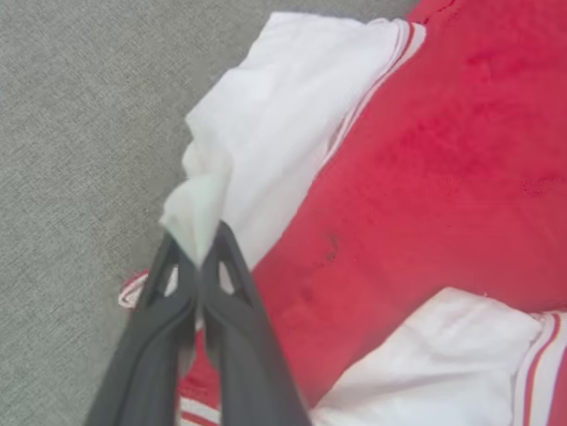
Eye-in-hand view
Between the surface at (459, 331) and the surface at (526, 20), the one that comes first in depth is the surface at (459, 331).
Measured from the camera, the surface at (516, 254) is 243 millimetres away.
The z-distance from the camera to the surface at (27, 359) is 206 millimetres.
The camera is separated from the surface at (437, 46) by 259 millimetres.
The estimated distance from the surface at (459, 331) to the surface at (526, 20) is 179 millimetres.
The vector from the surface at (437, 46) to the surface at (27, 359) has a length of 268 millimetres.
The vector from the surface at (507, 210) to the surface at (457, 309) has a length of 61 millimetres.
